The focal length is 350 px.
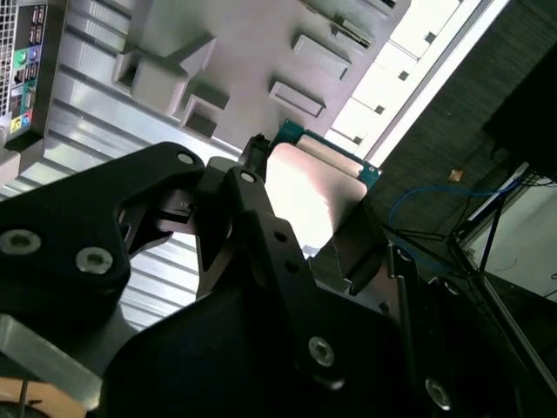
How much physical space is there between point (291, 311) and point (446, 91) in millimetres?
1266

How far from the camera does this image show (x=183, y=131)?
37.5 cm

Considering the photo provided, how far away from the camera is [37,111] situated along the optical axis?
0.348 m

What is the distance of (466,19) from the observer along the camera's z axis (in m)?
0.312

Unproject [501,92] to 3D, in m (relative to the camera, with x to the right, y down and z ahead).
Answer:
(0.743, -0.376, 1.129)

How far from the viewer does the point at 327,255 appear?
69.25 inches

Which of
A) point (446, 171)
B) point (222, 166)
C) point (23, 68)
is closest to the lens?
point (222, 166)

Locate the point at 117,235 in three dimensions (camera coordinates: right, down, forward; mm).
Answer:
(-34, 6, 72)

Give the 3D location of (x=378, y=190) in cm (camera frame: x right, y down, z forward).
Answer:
(39.3, -6.2, 134.3)

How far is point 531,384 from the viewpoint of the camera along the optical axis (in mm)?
88

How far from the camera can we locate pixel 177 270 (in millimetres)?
494

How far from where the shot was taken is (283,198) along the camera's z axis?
0.500ft

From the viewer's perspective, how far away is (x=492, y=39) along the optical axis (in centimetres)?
105.3

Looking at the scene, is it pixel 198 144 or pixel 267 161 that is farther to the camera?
pixel 198 144

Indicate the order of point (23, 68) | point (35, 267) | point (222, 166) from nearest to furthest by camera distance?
point (35, 267) → point (222, 166) → point (23, 68)

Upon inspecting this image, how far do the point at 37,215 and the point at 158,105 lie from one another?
0.163 metres

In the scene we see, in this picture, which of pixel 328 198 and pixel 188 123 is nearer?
pixel 328 198

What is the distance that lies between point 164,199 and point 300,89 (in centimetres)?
27.2

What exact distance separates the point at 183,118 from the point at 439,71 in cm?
25.4

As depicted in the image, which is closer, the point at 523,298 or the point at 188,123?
the point at 188,123

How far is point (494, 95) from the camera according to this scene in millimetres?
1133

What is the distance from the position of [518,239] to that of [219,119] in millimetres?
1369

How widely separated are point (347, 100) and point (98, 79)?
251mm
